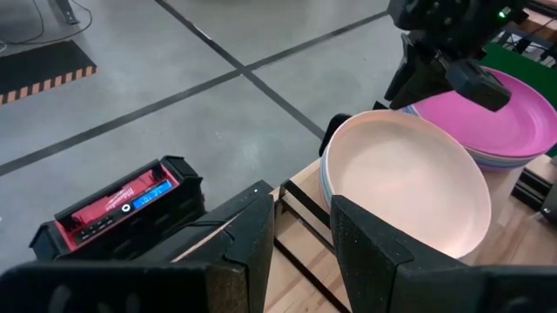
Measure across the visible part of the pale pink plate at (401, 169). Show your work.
Actual size ≈ 18.2 cm
Opposite edges: (335, 133), (490, 216)
Size in pixels = √((490 - 335)² + (216 - 133)²) = 176 px
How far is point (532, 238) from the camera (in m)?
0.50
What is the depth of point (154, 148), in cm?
159.0
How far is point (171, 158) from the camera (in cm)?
106.4
